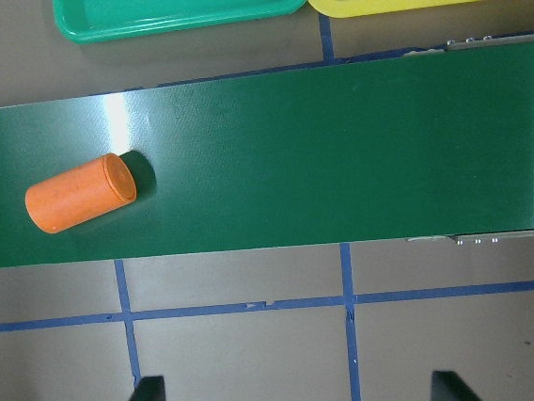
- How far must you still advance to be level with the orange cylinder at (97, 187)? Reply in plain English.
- Moving straight along its axis, the tool tip reaches the level of the orange cylinder at (97, 187) after 21.9 centimeters.
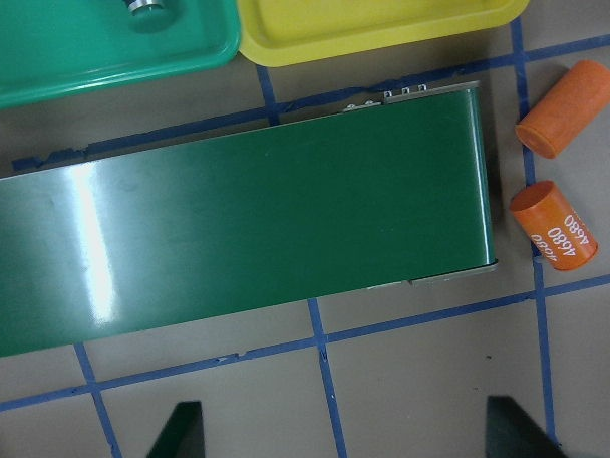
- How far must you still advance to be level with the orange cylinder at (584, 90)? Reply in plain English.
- Moving straight along its axis, the tool tip reaches the level of the orange cylinder at (584, 90) after 26.7 centimeters.
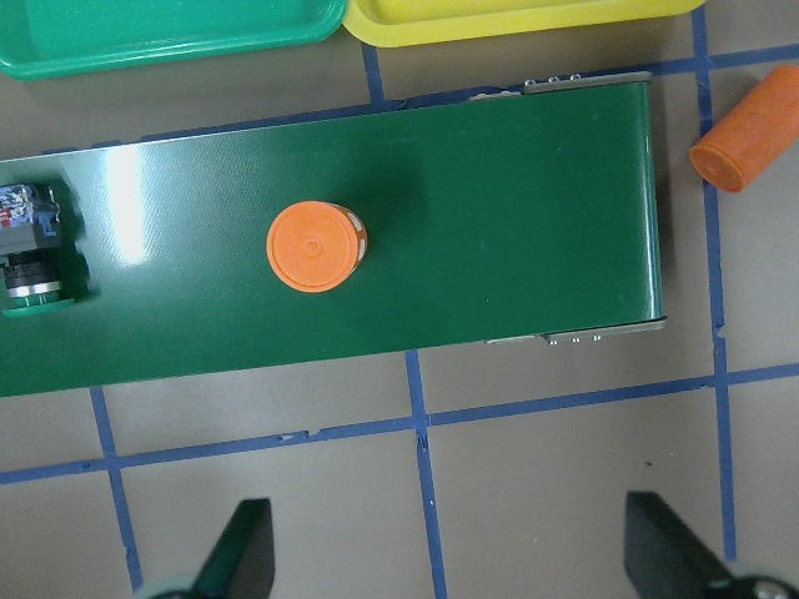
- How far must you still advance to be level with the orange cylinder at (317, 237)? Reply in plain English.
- Moving straight along its axis, the tool tip reaches the level of the orange cylinder at (317, 237) after 14.5 centimeters.
